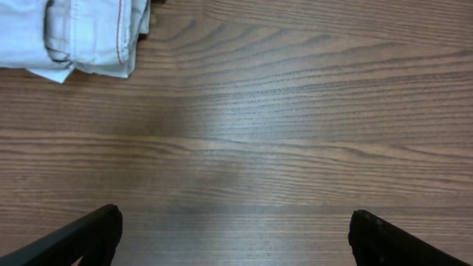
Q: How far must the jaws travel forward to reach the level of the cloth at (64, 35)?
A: 104mm
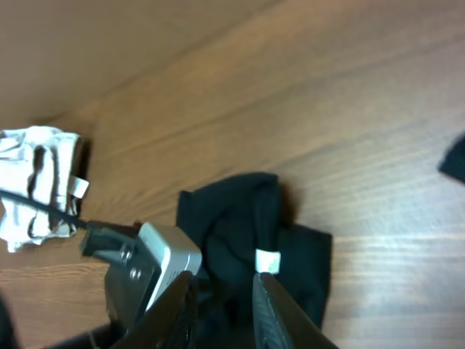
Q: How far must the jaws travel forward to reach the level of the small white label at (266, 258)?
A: 222mm
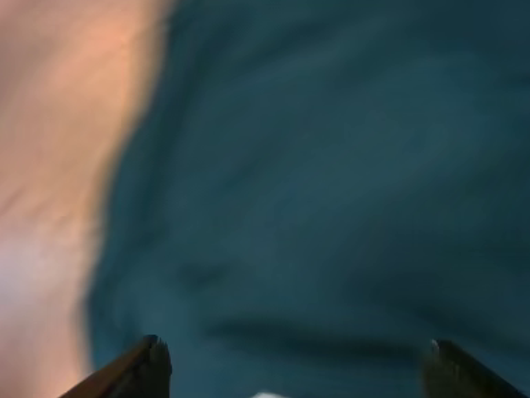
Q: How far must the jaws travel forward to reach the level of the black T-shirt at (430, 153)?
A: 162mm
